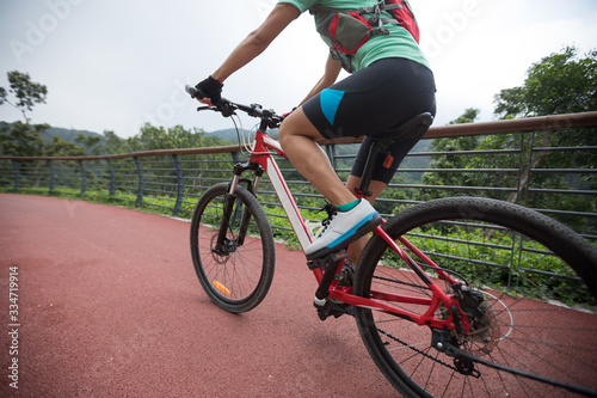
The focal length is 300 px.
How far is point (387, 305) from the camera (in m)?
0.88
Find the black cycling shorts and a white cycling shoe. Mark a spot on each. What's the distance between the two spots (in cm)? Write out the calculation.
Black cycling shorts: at (375, 108), depth: about 81.8 cm
White cycling shoe: at (343, 228), depth: about 87.5 cm
Offset in the image plane: about 34.3 cm
Depth offset = 87.5 - 81.8 = 5.7 cm
Straight-line distance = sqrt(offset in the image plane^2 + depth offset^2) = sqrt(34.3^2 + 5.7^2) = 34.8 cm
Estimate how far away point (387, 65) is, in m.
0.81
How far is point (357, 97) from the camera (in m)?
0.82
